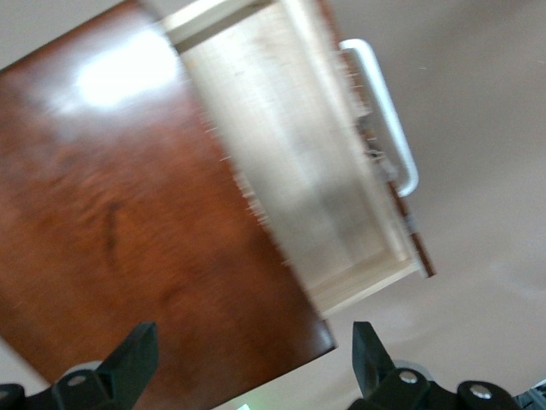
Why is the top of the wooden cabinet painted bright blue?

It isn't blue; it's reddish-brown

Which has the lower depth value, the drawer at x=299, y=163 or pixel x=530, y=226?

The drawer at x=299, y=163, I think.

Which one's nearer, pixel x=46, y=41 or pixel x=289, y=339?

pixel x=289, y=339

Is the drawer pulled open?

Yes, it's open

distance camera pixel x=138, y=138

252 millimetres, roughly.

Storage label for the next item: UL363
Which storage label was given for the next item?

UL363

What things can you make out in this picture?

A wooden cabinet, a drawer, a handle, and black gripper fingers

